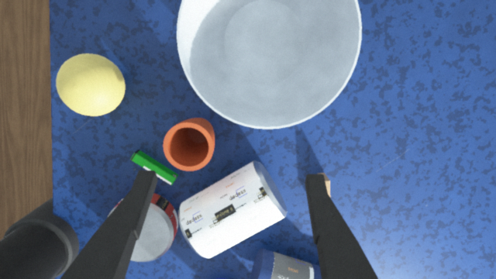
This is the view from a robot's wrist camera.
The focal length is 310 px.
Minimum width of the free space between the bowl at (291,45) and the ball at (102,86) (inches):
3.2 inches
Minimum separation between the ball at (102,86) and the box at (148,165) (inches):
2.2 inches
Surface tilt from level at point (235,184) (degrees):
58°
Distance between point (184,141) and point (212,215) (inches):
3.6 inches
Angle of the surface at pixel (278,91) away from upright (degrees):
41°
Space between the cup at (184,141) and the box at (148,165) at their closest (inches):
1.7 inches
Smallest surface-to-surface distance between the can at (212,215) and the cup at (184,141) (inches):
1.4 inches
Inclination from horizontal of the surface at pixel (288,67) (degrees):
0°
